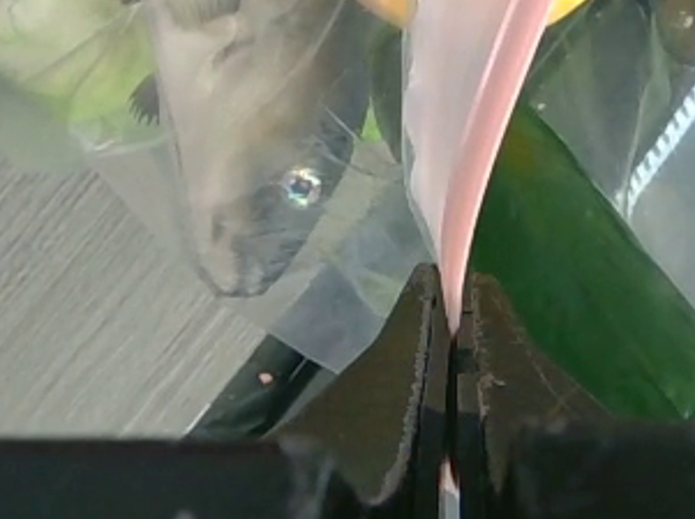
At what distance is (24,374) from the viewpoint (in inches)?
15.37

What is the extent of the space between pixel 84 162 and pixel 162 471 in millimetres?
345

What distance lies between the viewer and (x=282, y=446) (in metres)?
0.035

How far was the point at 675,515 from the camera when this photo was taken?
31 mm

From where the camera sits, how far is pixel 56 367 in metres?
0.396

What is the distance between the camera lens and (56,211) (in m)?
0.368

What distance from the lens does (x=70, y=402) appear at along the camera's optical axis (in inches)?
16.00

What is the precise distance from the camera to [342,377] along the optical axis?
9.7 cm

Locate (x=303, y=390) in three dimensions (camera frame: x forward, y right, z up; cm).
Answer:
(47.6, -2.1, -6.6)

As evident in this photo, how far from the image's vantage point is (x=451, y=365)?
0.103 meters

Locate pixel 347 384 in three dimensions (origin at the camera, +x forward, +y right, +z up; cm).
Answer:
(9.4, 0.0, -1.2)

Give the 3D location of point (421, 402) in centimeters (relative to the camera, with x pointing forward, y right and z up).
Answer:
(8.9, 0.7, -1.4)

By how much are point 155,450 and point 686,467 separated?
0.019m

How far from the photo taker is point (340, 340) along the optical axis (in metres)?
0.466
